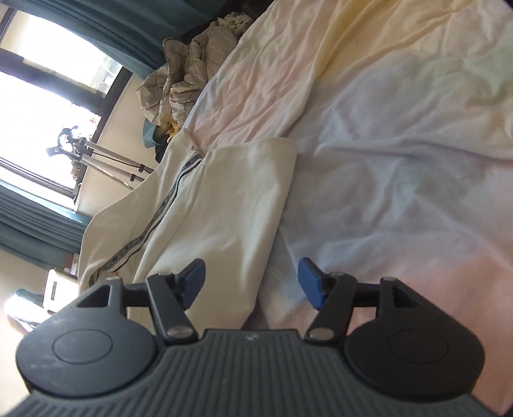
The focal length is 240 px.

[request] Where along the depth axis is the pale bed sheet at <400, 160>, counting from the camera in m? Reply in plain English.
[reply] It's roughly 0.168m from the lens.
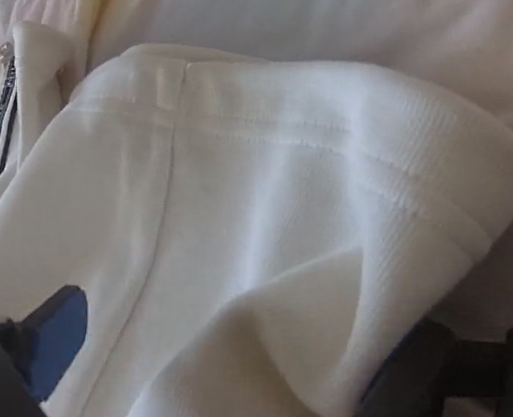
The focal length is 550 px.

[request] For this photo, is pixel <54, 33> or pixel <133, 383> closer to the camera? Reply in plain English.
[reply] Pixel <133, 383> is closer to the camera.
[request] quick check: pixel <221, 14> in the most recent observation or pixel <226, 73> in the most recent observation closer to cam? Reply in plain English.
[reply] That's pixel <226, 73> in the most recent observation.
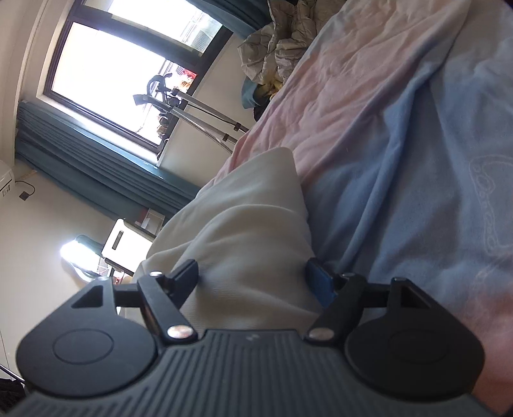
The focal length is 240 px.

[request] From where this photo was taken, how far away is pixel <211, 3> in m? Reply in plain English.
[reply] It's 1.007m away.
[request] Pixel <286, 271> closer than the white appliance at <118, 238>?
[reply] Yes.
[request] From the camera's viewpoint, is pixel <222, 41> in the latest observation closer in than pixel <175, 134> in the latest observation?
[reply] Yes.
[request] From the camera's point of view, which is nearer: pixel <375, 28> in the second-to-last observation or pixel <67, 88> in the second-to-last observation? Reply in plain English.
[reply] Pixel <375, 28> in the second-to-last observation, it seems.
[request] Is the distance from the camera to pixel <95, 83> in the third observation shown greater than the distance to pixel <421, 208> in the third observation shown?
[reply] Yes.
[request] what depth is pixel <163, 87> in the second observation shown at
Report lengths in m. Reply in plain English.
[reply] About 0.182m from the camera.
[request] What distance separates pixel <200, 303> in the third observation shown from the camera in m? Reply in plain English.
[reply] I'd estimate 0.121m.
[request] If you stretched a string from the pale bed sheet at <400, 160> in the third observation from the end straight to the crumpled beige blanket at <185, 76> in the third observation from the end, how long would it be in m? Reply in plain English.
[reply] They're about 1.089m apart.
